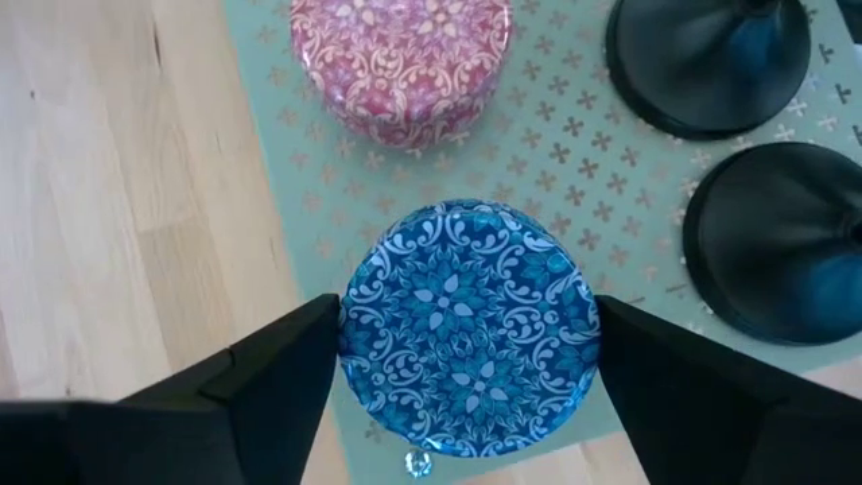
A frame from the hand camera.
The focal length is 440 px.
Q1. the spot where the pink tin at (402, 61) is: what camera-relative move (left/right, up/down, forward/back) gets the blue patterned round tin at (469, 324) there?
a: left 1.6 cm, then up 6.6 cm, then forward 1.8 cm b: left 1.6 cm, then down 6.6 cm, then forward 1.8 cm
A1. a

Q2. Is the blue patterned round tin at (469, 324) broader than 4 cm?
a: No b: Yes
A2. b

